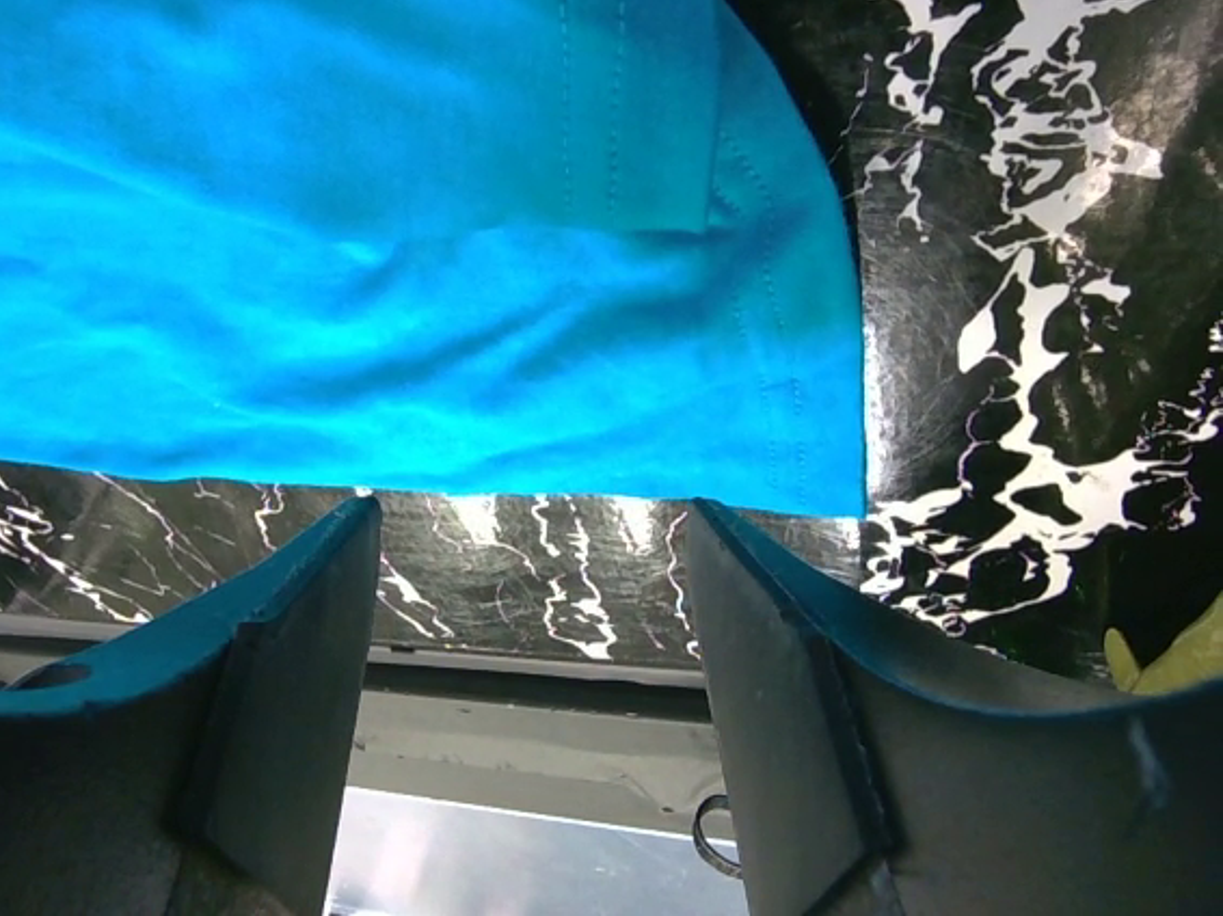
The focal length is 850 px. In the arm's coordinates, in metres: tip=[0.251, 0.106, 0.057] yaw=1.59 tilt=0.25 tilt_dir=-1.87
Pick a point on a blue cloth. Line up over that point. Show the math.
Blue cloth: pixel (394, 182)
Going straight down, the gripper lands at: (581, 354)
Error right in the picture ≈ -0.027 m
Error up in the picture ≈ 0.050 m
Picture right, in the arm's axes = (cos(yaw), sin(yaw)) = (cos(1.59), sin(1.59)) = (-0.019, 1.000)
Picture up, in the arm's axes = (-sin(yaw), cos(yaw)) = (-1.000, -0.019)
Move = error right · picture right + error up · picture up = -0.027 · (-0.019, 1.000) + 0.050 · (-1.000, -0.019) = (-0.049, -0.028) m
Goal = tip + move = (0.251, 0.106) + (-0.049, -0.028) = (0.202, 0.078) m
Length of the move = √((-0.049)² + (-0.028)²) = 0.056 m
Lined up already (within 0.02 m)? 0.056 ≥ 0.02, so no
